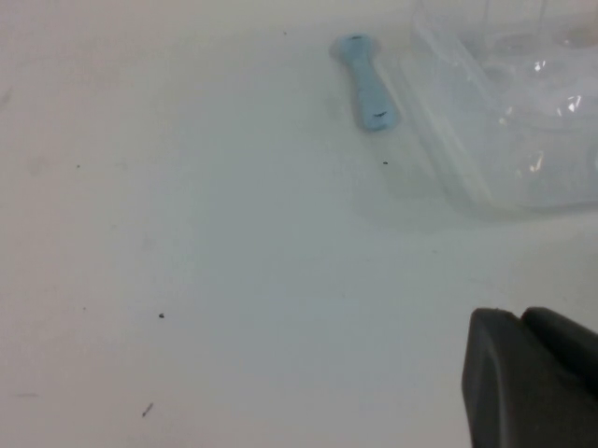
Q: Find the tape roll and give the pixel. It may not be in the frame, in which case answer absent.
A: absent
